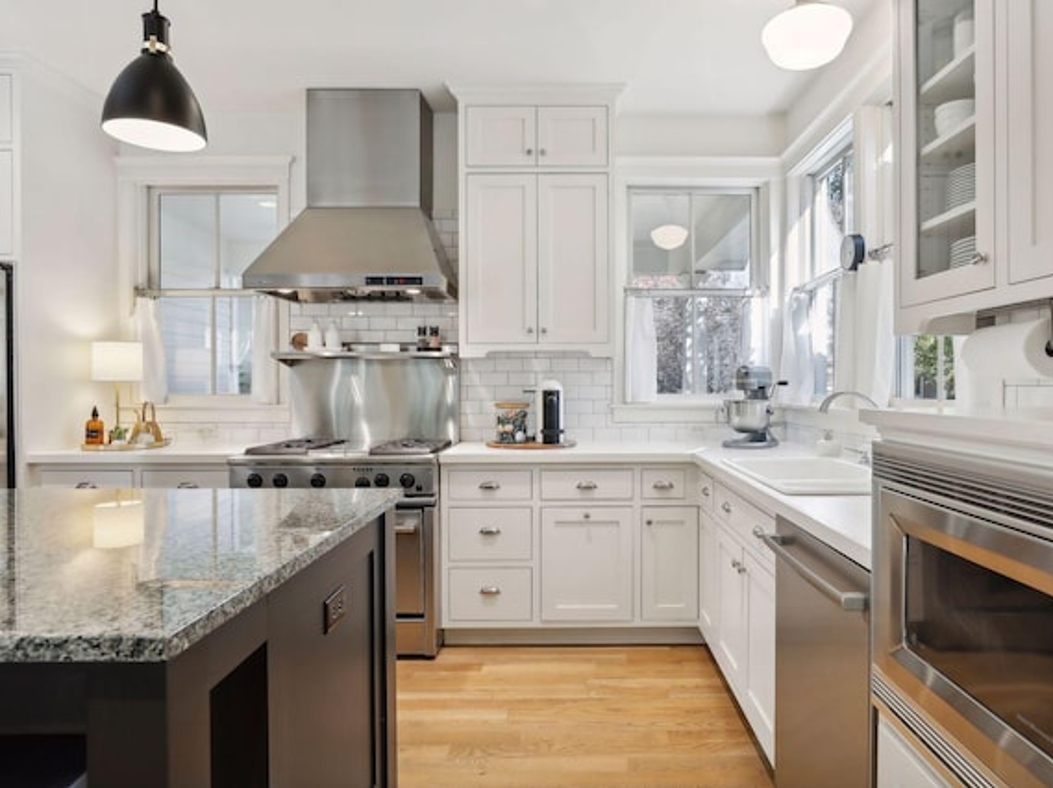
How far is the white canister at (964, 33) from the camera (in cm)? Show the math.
Edges: (963, 10), (963, 53)
Actual size ~ 9.4 cm
Apparent size = 53 - 10 = 43 px
Focal length ~ 610 px
Depth = focal length * actual size / apparent size = 610 * 9.4 / 43 = 133.3 cm
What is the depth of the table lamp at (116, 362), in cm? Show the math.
Edges: (90, 361), (143, 361)
Actual size ~ 28.8 cm
Apparent size = 143 - 90 = 53 px
Depth = focal length * actual size / apparent size = 610 * 28.8 / 53 = 331.5 cm
